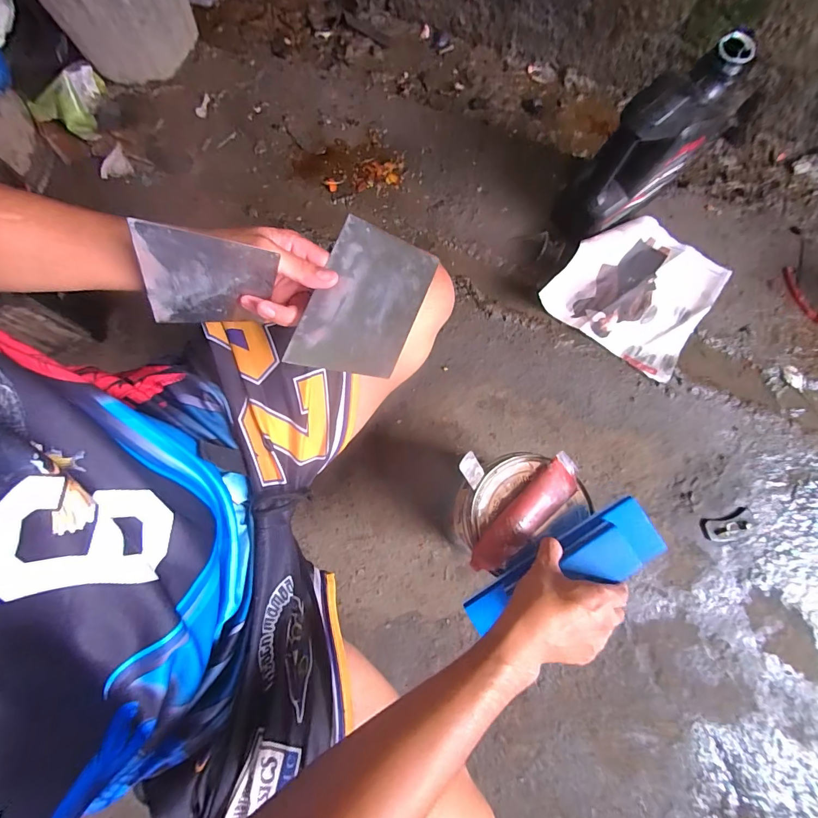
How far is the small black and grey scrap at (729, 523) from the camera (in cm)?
70.1
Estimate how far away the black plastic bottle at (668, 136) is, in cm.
65.9
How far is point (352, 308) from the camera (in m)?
0.344
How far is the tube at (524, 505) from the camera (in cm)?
47.3
